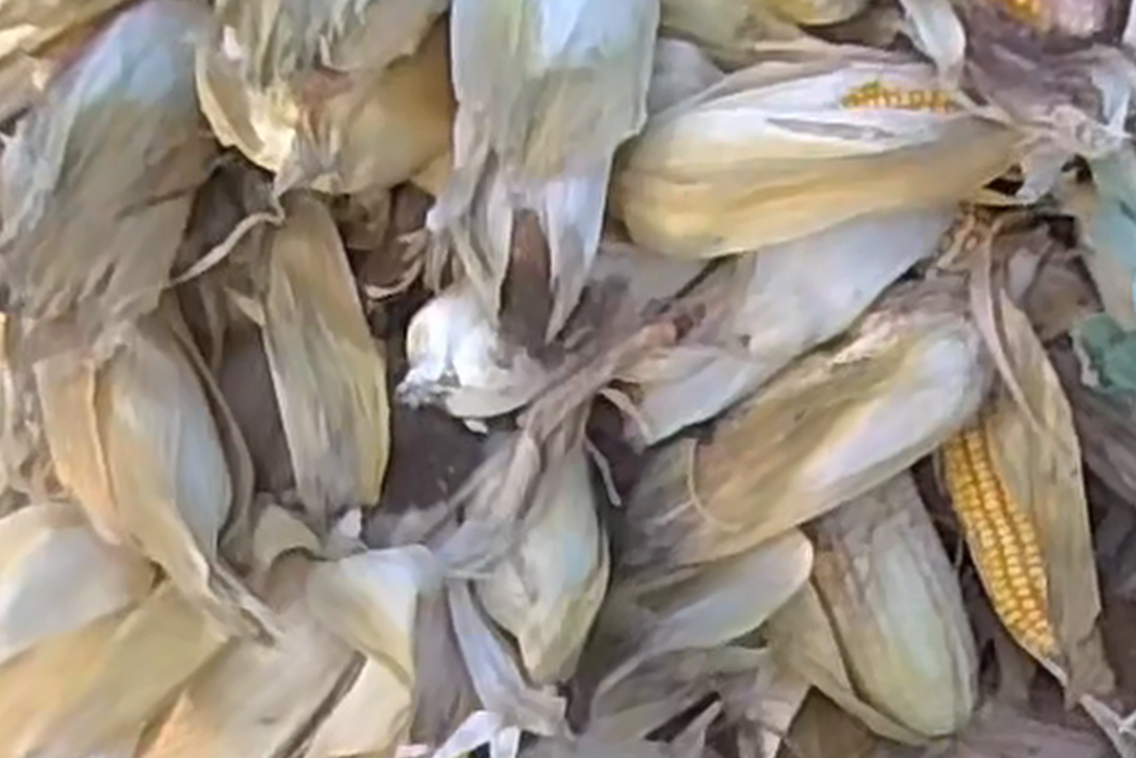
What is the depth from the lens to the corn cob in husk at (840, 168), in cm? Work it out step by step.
Edge pixels: (614, 212), (1006, 121)
Physical span across the line of sight ≈ 15.1 cm
Span in the image = √((1006 − 614)² + (212 − 121)²) = 402 px
Focal length ≈ 1550 px
Depth = focal length × physical span / span in the image = 1550 × 15.1 / 402 = 58.2 cm
